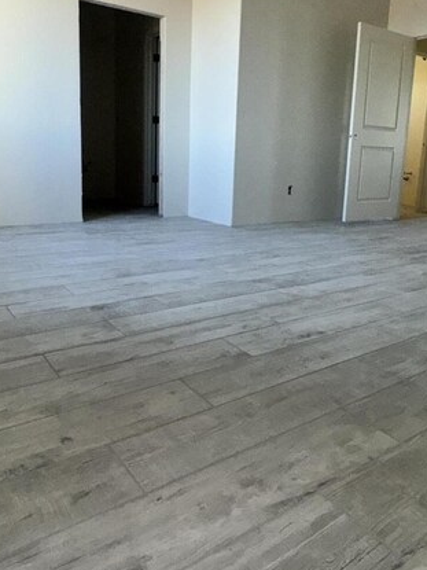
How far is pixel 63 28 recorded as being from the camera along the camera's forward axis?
3.93 m

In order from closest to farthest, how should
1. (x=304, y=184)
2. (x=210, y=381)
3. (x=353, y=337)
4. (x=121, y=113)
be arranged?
(x=210, y=381), (x=353, y=337), (x=304, y=184), (x=121, y=113)

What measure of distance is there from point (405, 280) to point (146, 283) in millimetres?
1532

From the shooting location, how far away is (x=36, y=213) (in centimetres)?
426

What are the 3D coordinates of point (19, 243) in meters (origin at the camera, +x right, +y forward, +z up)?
(-1.41, 3.47, 0.33)

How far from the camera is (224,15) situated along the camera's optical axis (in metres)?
4.17

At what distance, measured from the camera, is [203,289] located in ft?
8.24

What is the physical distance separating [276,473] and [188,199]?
4.14 m

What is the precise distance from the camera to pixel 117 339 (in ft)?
6.05

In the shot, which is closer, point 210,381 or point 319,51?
point 210,381

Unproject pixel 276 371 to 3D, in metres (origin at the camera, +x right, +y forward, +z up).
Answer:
(0.22, 1.61, -0.28)

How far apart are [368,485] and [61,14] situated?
169 inches

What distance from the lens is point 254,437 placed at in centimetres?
126

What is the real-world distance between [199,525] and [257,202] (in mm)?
3888

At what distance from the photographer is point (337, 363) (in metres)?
1.67

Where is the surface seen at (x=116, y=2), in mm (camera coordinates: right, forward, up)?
(-894, 4123, 2637)

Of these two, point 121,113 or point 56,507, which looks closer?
point 56,507

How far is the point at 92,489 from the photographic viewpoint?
1.08 m

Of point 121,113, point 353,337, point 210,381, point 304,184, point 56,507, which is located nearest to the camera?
point 56,507

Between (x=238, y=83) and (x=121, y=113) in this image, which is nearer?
(x=238, y=83)

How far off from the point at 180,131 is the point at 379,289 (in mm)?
3025

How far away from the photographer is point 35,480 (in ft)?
3.64

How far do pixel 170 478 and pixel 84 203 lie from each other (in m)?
5.02
